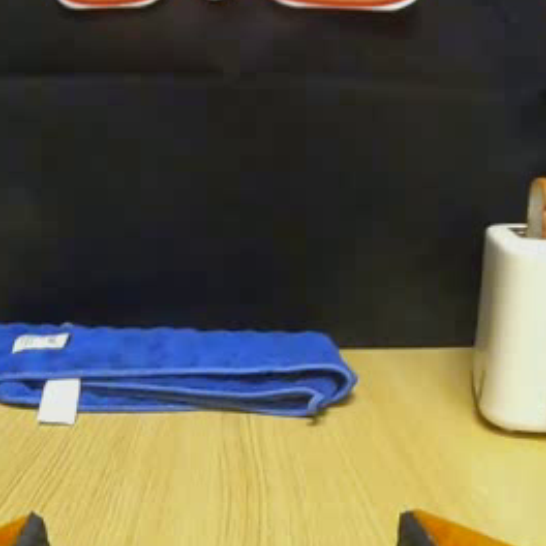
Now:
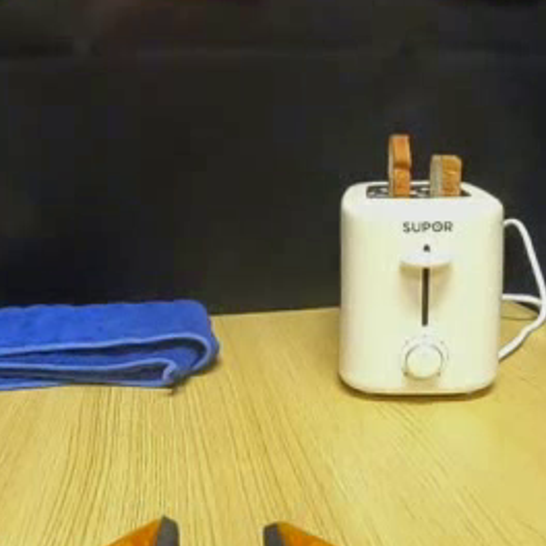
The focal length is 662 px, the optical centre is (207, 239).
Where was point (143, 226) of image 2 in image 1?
[280, 254]
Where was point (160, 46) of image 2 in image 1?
[311, 73]
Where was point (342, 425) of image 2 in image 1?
[489, 460]
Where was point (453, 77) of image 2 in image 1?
out of view
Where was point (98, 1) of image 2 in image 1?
[250, 23]
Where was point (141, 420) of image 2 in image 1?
[288, 449]
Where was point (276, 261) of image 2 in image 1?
[397, 299]
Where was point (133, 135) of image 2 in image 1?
[278, 161]
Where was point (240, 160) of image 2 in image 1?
[383, 193]
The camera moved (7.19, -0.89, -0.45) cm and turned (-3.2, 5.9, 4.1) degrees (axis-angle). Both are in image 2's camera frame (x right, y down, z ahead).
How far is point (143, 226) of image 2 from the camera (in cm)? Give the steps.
In image 1: (280, 254)
Lens distortion: small
With the camera's turn undone = (280, 254) rotated by (3.2, -5.9, -4.1) degrees = (211, 214)
Disparity in x = 211 - 143 = 68 px
Pixels from centre = 211 - 207 = 4 px
Depth = (focal length * move right - pixels from centre * move ahead) / disparity = (662 * 7.19 - 4 * (-0.45)) / 68 = (4759.78 - (-1.8)) / 68 = 4761.58 / 68 = 70.0 cm
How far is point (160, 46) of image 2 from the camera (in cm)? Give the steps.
In image 1: (311, 73)
Lens distortion: too large to triangulate
Estimated depth: about 65.1 cm
